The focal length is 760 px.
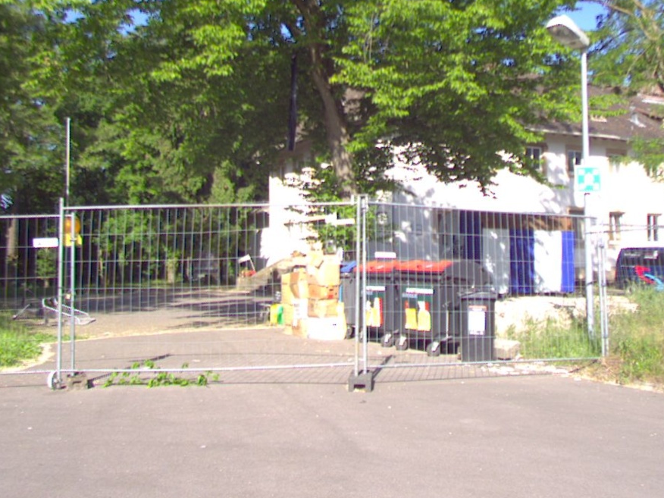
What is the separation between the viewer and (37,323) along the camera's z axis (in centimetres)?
2378

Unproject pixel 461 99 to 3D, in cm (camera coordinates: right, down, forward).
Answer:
(249, -277, 1425)

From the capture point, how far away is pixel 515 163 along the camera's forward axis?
16.3 meters

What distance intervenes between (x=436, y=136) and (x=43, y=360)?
924cm

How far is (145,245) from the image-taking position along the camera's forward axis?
5297 cm

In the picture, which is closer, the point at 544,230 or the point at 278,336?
the point at 278,336

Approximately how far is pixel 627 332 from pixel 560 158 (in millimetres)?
26724

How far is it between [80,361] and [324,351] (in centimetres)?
380

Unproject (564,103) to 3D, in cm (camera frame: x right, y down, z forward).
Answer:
(498, -302, 1591)

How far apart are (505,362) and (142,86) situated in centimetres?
842

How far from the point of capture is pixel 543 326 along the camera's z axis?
12.4 metres

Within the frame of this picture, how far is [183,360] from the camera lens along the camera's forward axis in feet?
37.5

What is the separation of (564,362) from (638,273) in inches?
807

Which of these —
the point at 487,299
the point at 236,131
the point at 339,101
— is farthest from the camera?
the point at 236,131

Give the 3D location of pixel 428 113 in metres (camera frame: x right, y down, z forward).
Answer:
(1.97, -2.68, 15.20)

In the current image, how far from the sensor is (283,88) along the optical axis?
17282mm

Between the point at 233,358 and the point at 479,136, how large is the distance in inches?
327

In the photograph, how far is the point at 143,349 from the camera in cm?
1344

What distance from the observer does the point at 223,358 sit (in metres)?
11.4

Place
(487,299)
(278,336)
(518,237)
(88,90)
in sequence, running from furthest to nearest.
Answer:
(518,237) → (88,90) → (278,336) → (487,299)

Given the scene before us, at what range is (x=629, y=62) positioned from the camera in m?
19.2

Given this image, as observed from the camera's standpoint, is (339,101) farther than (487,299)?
Yes

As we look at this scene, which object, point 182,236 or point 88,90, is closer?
point 88,90
